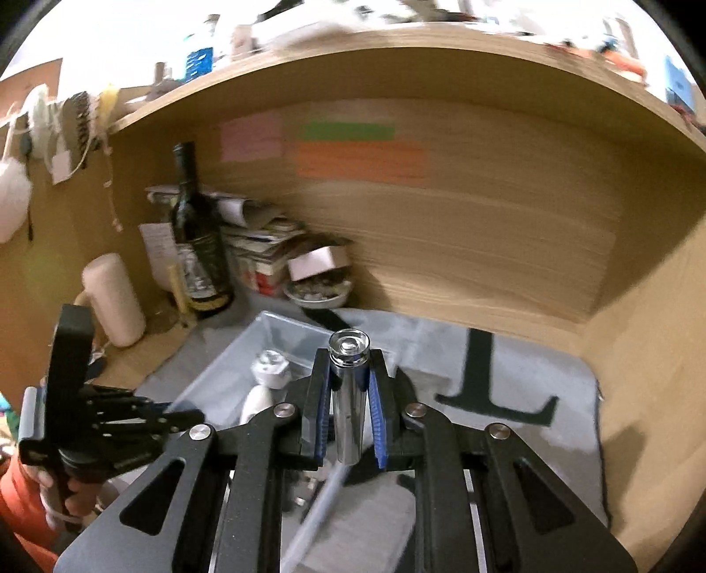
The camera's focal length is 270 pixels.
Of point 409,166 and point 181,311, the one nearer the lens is point 409,166.
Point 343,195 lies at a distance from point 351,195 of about 1.4 centimetres.
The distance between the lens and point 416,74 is 17.3 centimetres.
